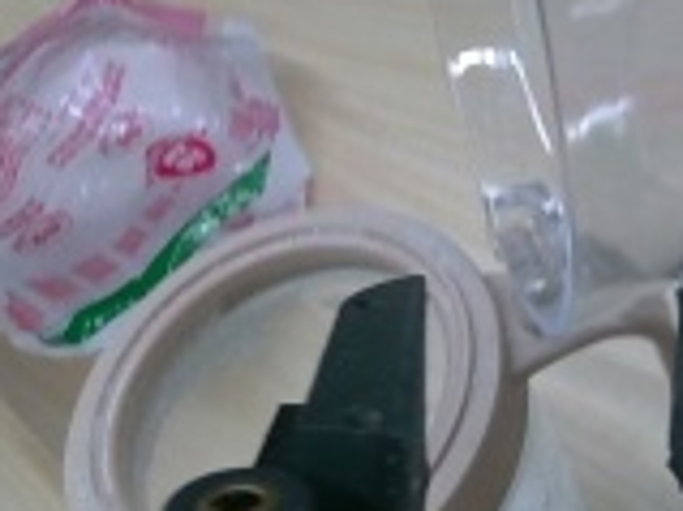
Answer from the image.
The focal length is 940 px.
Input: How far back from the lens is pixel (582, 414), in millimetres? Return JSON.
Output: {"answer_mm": 234}
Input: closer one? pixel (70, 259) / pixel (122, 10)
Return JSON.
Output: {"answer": "pixel (70, 259)"}
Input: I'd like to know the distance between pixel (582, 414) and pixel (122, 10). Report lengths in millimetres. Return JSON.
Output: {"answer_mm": 265}
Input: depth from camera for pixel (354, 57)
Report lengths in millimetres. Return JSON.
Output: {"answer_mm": 371}
